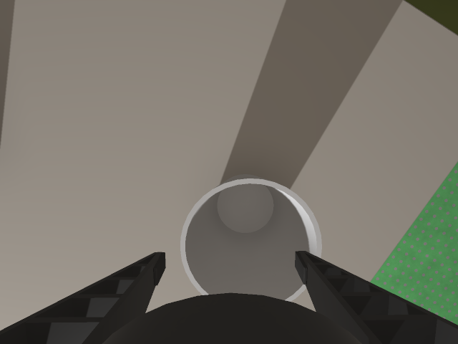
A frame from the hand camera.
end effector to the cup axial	4.2 in
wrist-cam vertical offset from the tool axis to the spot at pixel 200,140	2.2 in up
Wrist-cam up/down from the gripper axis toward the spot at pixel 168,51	Up
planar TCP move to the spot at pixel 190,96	1.4 in to the left, 3.7 in up
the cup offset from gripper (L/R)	0.7 in to the right
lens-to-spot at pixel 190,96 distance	9.9 in
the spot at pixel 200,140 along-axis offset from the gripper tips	4.9 in
